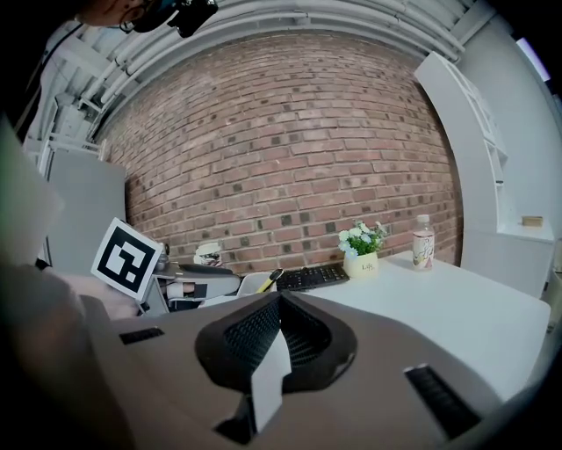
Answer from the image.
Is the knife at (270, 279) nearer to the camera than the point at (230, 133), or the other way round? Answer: knife at (270, 279)
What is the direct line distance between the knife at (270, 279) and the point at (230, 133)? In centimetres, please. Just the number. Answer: 63
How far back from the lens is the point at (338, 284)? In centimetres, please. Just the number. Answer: 38
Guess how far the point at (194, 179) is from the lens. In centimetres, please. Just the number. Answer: 54
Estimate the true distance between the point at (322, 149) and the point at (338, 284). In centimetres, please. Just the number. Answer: 52
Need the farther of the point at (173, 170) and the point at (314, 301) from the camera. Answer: point at (173, 170)
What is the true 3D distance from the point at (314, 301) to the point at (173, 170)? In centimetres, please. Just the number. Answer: 82
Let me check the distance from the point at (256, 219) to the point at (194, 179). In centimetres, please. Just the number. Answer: 36
